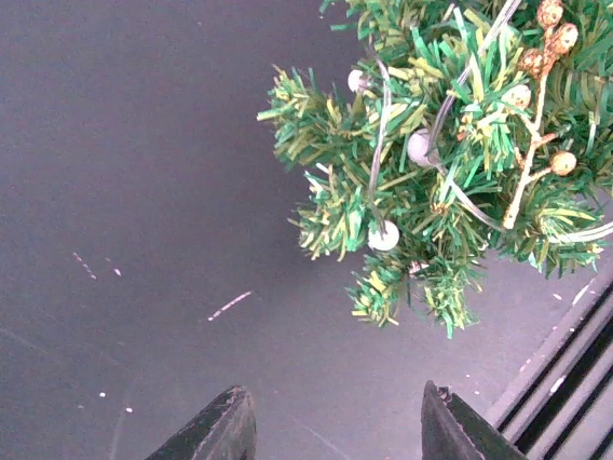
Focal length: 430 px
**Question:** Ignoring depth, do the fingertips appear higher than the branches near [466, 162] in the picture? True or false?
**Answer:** False.

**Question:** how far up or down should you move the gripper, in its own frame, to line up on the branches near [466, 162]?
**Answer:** Up by 0.041 m.

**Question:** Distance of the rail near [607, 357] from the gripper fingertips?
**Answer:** Roughly 0.355 m.

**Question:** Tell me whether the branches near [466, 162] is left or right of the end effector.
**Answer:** Right.

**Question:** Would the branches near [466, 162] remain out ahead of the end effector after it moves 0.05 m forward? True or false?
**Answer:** True.

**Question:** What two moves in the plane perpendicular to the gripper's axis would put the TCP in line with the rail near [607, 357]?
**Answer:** Right by 0.228 m / down by 0.159 m.

